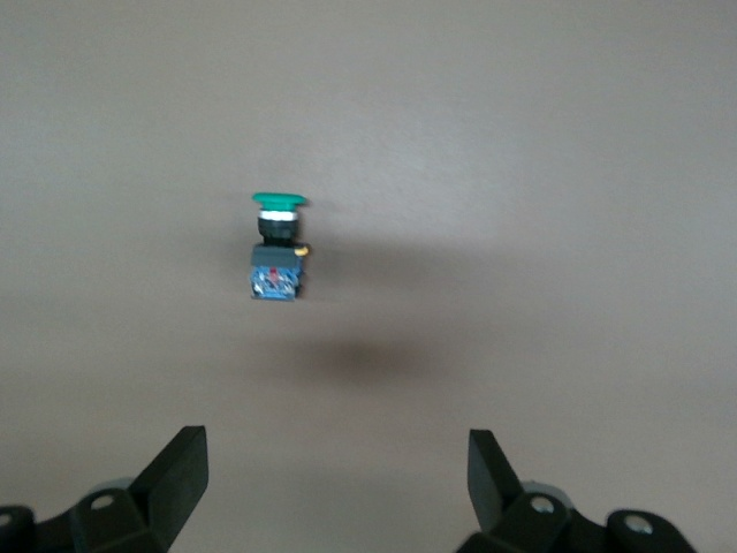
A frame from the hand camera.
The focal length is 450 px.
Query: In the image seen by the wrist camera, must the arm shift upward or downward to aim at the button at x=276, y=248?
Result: up
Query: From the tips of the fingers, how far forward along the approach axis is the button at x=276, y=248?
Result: roughly 17.4 cm
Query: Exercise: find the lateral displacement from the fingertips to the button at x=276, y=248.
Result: left by 5.7 cm
